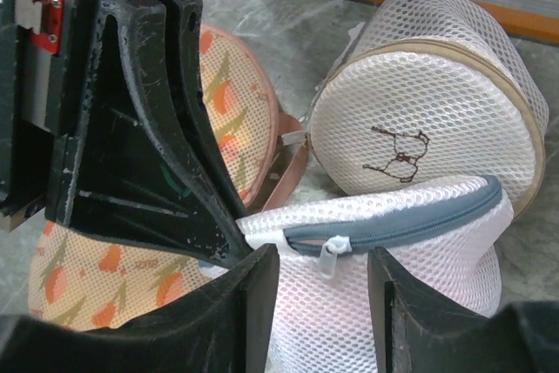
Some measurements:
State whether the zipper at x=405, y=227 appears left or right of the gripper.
right
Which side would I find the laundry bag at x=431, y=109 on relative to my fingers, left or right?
right
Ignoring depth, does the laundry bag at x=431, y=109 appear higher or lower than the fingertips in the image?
higher
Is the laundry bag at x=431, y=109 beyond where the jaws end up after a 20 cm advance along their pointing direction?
no
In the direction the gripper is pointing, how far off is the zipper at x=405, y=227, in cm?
roughly 1.4 cm
